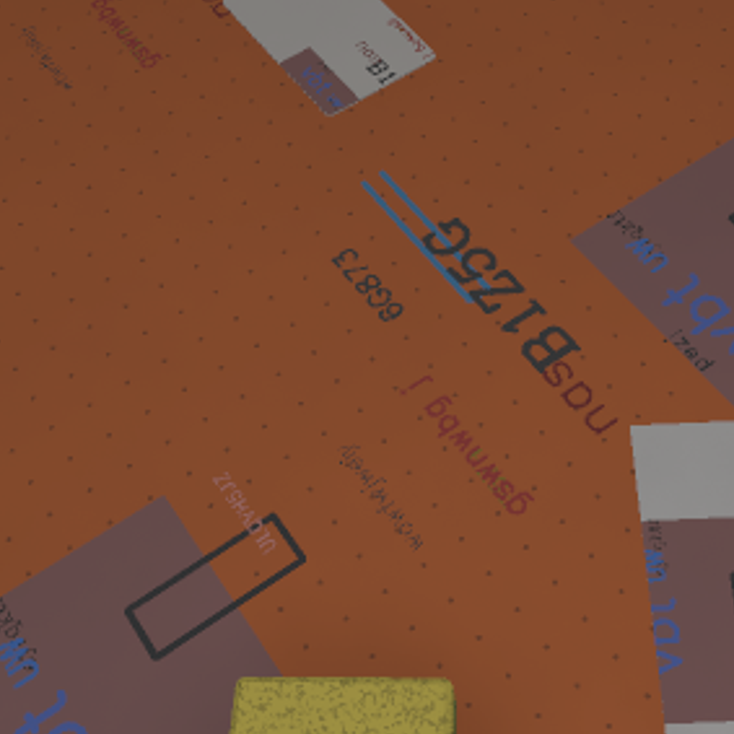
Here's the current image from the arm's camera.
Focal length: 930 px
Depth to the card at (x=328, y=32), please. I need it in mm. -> Around 417 millimetres
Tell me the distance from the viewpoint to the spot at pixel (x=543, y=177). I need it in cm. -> Around 36.3 centimetres
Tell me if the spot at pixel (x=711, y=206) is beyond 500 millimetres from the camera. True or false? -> False
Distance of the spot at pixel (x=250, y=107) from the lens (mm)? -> Around 400 millimetres
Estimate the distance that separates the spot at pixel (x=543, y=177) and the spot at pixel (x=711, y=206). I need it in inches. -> Around 2.5 inches
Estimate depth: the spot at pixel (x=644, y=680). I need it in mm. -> Around 257 millimetres
